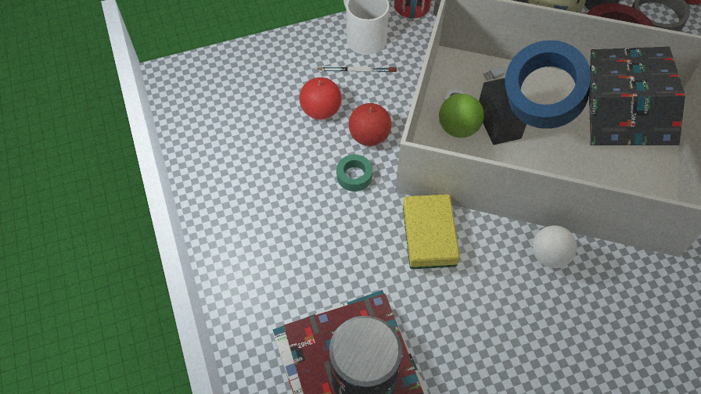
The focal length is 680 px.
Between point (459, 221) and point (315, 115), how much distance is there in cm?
26.6

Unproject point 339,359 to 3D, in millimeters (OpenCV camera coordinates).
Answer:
(-11, 163, 679)

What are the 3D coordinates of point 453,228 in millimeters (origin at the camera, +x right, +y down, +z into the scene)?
(140, 43, 919)

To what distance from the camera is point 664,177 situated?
99.1cm

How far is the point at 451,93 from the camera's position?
105.1 cm

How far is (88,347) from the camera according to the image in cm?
180.4

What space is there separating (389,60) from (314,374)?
55.1 cm

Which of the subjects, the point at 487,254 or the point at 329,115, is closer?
the point at 487,254

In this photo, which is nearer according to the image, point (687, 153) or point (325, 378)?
point (325, 378)

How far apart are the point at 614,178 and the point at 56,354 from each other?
1482mm

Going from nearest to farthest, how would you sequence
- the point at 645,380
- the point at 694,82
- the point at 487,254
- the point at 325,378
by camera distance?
the point at 325,378 < the point at 645,380 < the point at 487,254 < the point at 694,82

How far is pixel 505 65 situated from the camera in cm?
110.3

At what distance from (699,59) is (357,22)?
514mm

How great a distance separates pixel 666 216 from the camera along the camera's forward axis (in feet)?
2.820

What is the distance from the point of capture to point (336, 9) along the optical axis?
245.1 centimetres

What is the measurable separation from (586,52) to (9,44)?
2053mm

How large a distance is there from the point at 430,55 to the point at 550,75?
0.770 feet

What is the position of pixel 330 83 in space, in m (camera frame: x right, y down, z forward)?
(-0.030, -0.170, 1.015)

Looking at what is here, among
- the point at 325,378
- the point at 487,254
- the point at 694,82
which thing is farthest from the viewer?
the point at 694,82

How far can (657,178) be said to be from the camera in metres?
0.991

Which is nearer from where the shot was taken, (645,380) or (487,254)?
(645,380)

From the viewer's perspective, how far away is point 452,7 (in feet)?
3.440

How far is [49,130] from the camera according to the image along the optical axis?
7.121ft
